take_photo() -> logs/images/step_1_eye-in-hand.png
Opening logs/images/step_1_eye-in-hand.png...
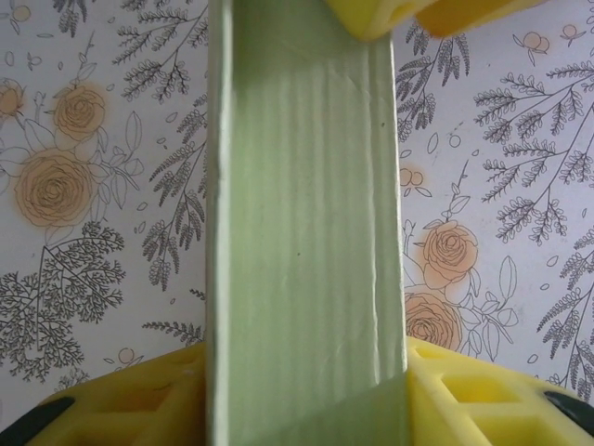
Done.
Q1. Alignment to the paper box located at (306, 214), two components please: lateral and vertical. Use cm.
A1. 0.0 centimetres to the left; 4.2 centimetres up

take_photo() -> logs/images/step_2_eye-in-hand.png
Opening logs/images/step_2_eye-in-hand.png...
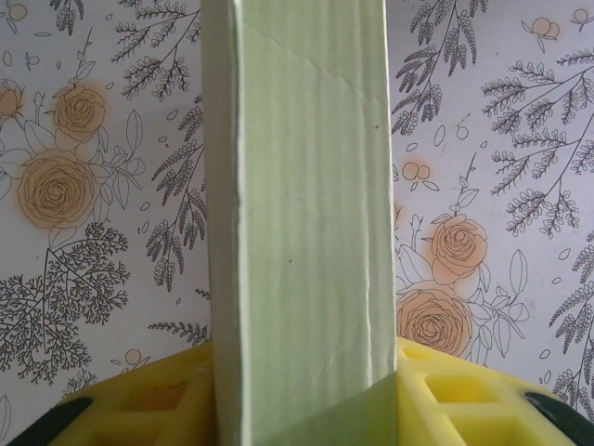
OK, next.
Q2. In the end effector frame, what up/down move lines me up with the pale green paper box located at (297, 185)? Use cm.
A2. 4.8 centimetres up

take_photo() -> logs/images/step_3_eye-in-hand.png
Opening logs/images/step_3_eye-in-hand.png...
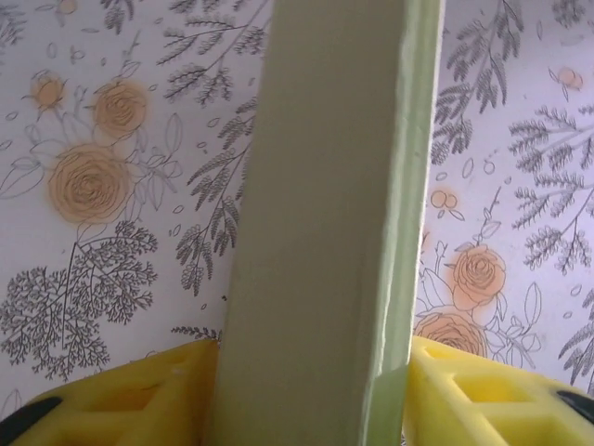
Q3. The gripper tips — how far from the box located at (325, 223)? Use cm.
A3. 4.5 centimetres

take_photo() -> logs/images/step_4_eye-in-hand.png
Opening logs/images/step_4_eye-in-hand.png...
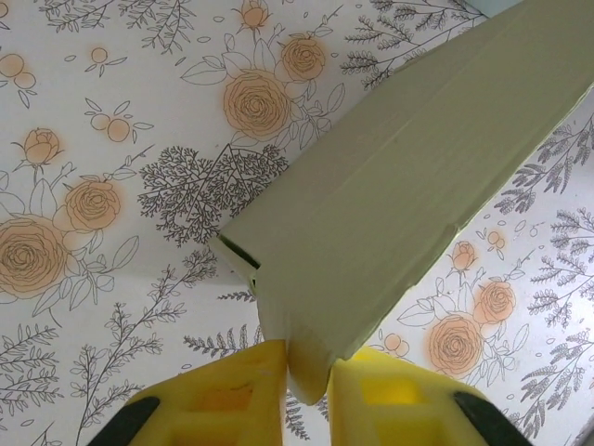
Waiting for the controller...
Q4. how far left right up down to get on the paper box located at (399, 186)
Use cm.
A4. 2.6 centimetres to the right; 3.7 centimetres up

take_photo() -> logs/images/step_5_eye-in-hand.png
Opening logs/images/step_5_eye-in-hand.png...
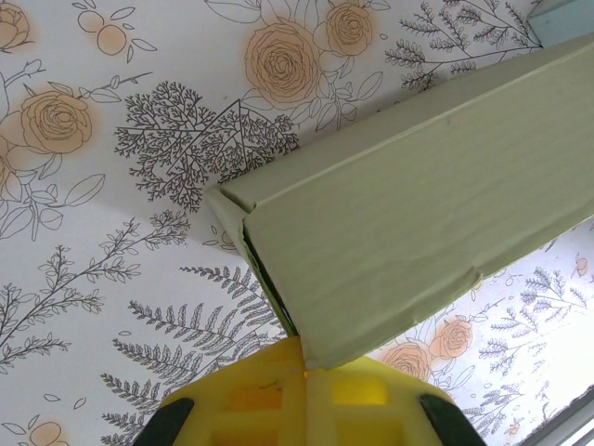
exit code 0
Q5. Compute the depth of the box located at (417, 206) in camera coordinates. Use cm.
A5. 9.6 centimetres

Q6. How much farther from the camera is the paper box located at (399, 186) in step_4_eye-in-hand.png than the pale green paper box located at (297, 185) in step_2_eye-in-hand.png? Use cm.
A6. 3.1 centimetres

